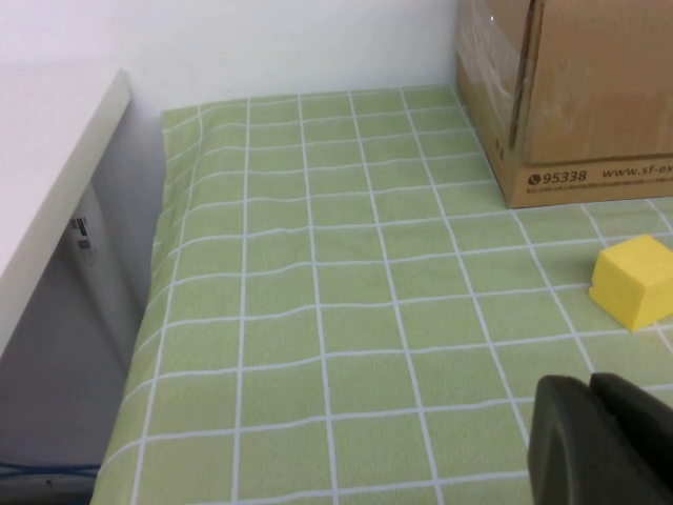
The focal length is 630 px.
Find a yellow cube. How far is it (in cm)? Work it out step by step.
Location: (636, 280)
Edge pixels: (630, 240), (630, 330)
Size in pixels = 330 - 240 = 90 px
True size ≈ 5.3 cm
Depth = focal length * true size / size in pixels = 630 * 5.3 / 90 = 37.1 cm
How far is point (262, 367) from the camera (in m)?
0.37
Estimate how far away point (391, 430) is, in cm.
33.1
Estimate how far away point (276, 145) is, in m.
0.56
